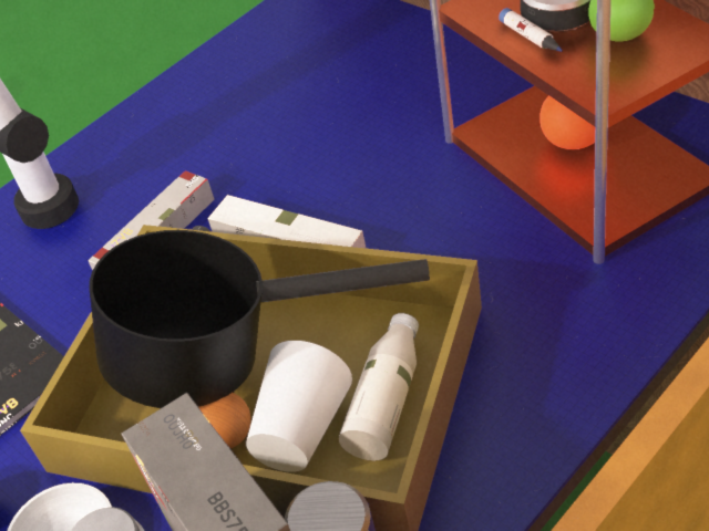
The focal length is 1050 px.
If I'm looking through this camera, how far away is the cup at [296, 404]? Roughly 100.9 centimetres
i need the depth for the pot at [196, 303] Roughly 114.8 centimetres
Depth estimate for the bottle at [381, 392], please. Roughly 104.0 centimetres
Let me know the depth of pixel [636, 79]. Roughly 108.4 centimetres
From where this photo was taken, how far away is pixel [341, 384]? Roughly 104.9 centimetres
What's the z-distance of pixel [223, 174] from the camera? Roughly 139.7 centimetres
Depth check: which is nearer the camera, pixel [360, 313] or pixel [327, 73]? Pixel [360, 313]
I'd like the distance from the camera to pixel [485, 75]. Roughly 145.9 centimetres
